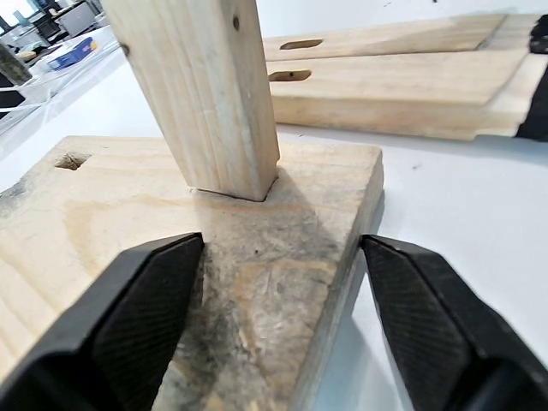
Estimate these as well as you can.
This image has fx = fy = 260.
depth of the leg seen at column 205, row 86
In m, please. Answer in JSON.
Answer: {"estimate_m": 0.080}
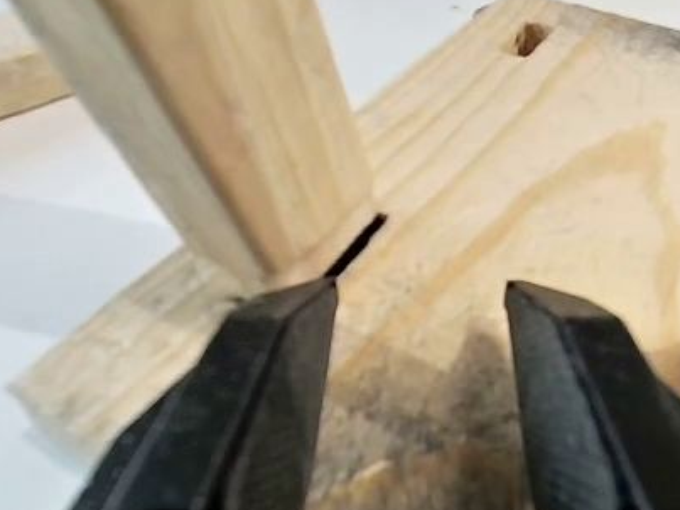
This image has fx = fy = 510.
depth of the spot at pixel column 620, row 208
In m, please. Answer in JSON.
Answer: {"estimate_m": 0.132}
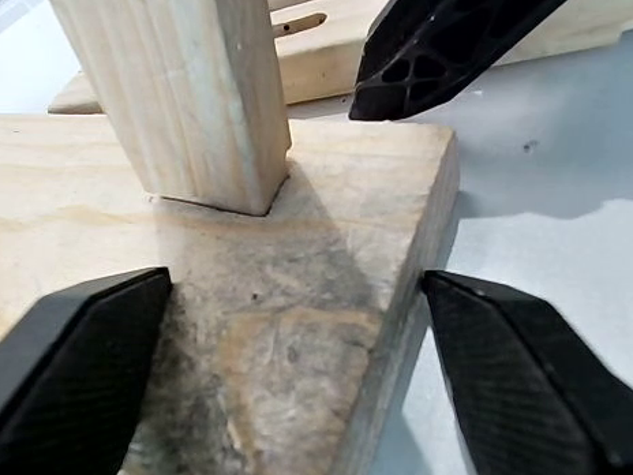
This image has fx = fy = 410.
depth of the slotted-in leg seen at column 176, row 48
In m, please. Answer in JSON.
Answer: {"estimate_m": 0.082}
